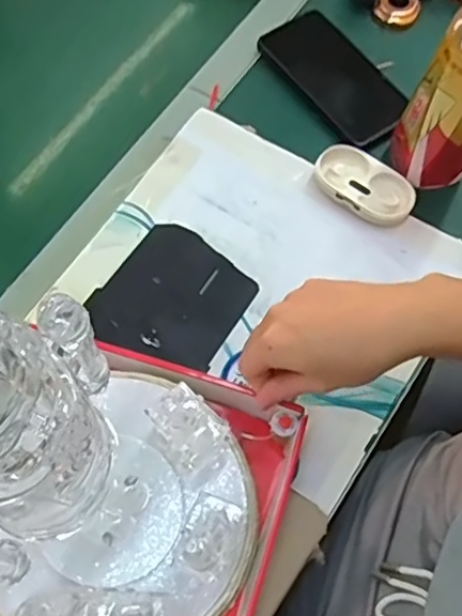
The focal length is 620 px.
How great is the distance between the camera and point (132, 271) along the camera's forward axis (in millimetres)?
570

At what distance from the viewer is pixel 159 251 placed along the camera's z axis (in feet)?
1.899

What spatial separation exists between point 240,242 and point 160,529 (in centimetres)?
27.9

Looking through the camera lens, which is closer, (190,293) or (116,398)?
(116,398)

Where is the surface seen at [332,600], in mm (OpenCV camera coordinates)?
(75, 215, 435)

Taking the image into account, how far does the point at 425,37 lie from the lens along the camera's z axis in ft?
2.316

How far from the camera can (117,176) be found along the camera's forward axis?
62.2cm

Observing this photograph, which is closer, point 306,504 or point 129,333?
point 306,504

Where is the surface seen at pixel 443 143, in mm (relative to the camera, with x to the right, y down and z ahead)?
(177, -135, 557)

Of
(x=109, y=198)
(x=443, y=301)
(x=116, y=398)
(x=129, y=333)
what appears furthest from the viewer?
(x=109, y=198)

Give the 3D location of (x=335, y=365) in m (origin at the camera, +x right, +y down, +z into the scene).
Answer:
(0.065, 0.037, 0.394)

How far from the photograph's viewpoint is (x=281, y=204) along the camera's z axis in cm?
60.6

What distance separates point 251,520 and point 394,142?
385mm

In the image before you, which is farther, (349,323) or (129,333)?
(129,333)

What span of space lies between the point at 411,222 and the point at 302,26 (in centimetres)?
24.8

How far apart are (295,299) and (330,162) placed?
0.736 feet

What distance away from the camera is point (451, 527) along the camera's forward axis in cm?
40.8

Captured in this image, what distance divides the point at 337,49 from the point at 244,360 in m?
0.394

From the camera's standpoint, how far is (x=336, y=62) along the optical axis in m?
0.669

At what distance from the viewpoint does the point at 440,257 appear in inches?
22.80

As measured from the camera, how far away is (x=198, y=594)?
0.401 metres

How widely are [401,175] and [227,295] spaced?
198mm

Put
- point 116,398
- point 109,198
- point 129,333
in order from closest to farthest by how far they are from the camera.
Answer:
point 116,398, point 129,333, point 109,198
